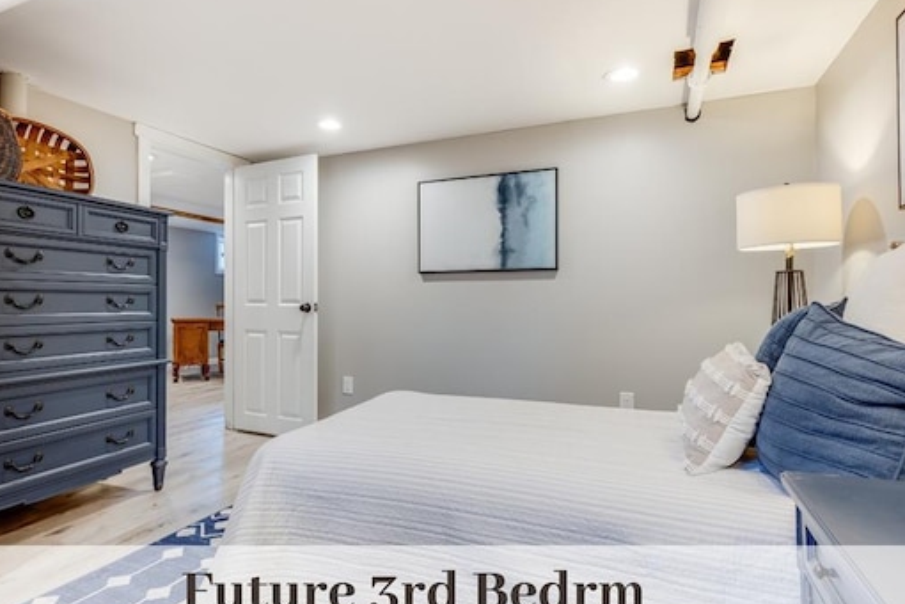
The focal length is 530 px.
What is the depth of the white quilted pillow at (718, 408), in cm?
137.9
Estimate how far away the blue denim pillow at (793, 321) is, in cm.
154.6
